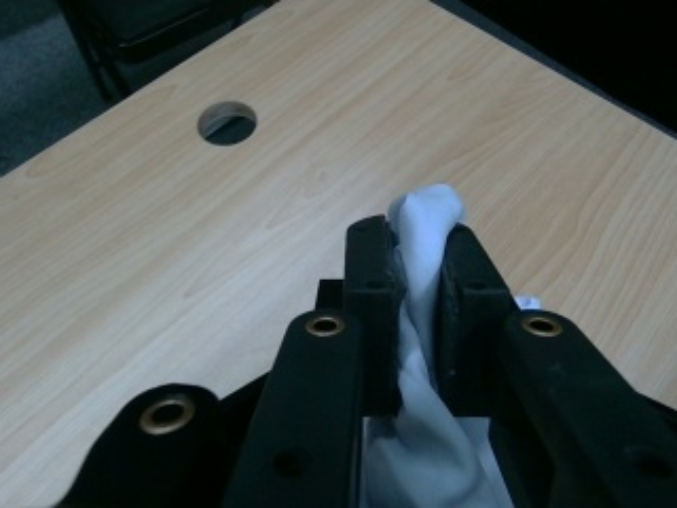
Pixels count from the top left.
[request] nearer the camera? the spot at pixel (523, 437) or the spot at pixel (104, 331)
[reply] spot at pixel (523, 437)
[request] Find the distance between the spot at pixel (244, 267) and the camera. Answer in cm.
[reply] 33.2
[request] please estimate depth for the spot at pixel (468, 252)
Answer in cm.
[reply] 9.1
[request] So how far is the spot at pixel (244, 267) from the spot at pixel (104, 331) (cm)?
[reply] 9.9
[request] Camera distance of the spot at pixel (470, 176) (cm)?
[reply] 36.6
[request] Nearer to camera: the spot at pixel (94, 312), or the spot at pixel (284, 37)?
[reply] spot at pixel (94, 312)
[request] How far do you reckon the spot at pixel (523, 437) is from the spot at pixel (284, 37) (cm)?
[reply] 45.3
